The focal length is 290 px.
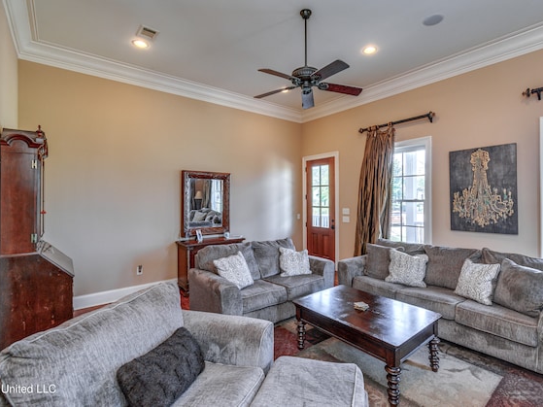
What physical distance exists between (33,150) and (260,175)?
351 centimetres

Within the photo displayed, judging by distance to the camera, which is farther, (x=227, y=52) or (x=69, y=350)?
(x=227, y=52)

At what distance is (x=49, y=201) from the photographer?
370 centimetres

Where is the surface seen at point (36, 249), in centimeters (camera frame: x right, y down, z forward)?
(-217, 42, 278)

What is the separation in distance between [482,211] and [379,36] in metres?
2.49

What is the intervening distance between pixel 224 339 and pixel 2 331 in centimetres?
221

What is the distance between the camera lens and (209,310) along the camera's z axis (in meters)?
2.99

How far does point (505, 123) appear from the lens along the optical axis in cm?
335

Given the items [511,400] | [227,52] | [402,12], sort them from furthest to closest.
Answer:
[227,52] > [402,12] > [511,400]

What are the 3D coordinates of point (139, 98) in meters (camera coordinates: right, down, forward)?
(-1.93, -1.54, 4.33)

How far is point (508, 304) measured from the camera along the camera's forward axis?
2.48 meters

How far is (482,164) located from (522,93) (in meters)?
0.88

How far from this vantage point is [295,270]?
3.68 meters

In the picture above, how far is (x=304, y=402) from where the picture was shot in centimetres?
136

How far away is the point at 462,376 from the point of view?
2.23m

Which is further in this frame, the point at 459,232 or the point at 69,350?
the point at 459,232

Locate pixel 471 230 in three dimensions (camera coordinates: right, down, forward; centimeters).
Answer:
(261, 35, 364)

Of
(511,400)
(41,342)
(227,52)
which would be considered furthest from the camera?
(227,52)

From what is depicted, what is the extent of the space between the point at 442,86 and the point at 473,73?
0.39m

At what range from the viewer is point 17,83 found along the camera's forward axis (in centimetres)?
352

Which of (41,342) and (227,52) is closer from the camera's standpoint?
(41,342)

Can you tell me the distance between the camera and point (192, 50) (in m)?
3.66

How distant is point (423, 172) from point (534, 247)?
162cm
